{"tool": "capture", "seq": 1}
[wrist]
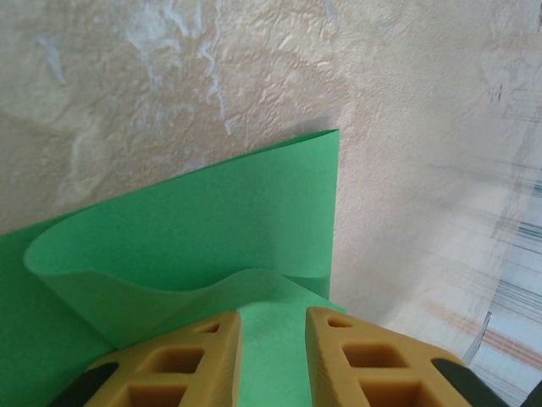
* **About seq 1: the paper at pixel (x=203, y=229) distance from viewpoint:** 74 millimeters
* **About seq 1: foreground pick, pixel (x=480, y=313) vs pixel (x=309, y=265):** Pixel (x=309, y=265)
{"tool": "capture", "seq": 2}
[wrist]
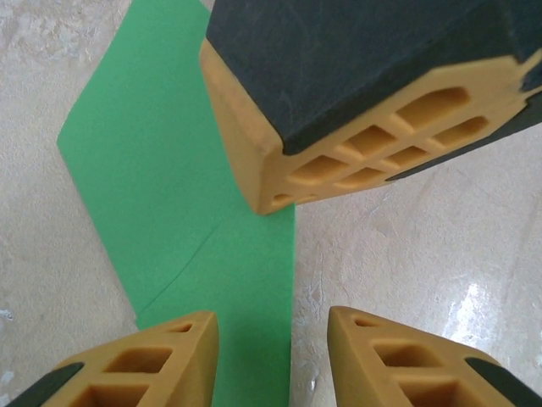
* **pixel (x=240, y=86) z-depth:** 60 millimeters
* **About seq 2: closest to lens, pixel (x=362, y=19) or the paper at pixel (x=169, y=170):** Pixel (x=362, y=19)
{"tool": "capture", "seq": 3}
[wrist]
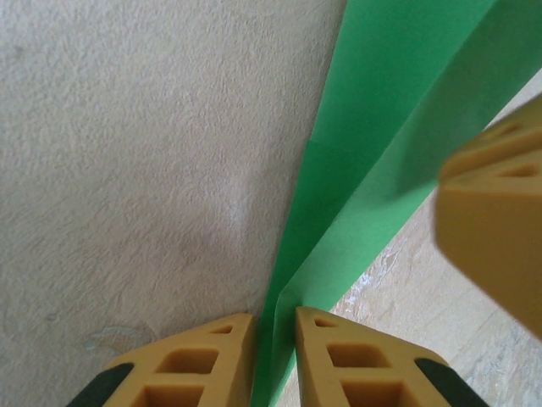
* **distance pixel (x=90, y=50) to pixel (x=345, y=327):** 80 millimeters
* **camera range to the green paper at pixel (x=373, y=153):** 92 millimeters
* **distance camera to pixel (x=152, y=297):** 78 millimeters
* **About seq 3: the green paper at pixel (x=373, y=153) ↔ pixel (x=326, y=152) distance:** 13 millimeters
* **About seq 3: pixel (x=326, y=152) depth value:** 91 millimeters
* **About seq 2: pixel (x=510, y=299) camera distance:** 137 millimeters
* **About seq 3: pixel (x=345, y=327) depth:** 77 millimeters
